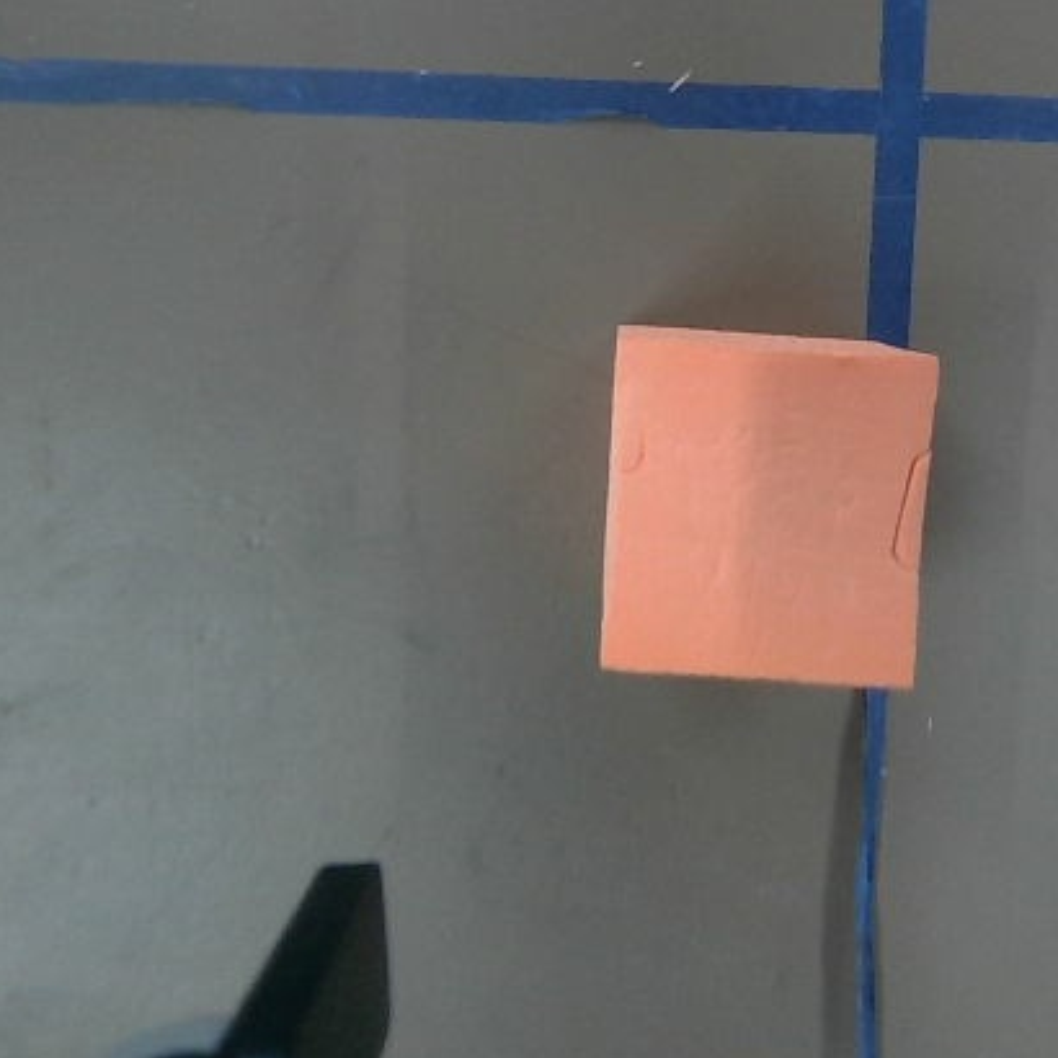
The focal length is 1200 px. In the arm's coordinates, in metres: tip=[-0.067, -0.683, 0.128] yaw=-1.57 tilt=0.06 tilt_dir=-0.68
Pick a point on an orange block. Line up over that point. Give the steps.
Orange block: at (770, 455)
Where the gripper would land: (690, 667)
Gap right in the image ≈ 0.012 m
Gap up in the image ≈ 0.053 m
Image right, in the arm's axes = (cos(yaw), sin(yaw)) = (cos(-1.57), sin(-1.57)) = (0.001, -1.000)
Image up, in the arm's axes = (-sin(yaw), cos(yaw)) = (1.000, 0.001)
Move = gap right × image right + gap up × image up = 0.012 × (0.001, -1.000) + 0.053 × (1.000, 0.001) = (0.053, -0.012) m
Target = tip + move = (-0.067, -0.683) + (0.053, -0.012) = (-0.014, -0.695) m
Distance to move = √(0.053² + (-0.012)²) = 0.054 m
Lined up before moving (within 0.02 m)? 0.054 ≥ 0.02, so no
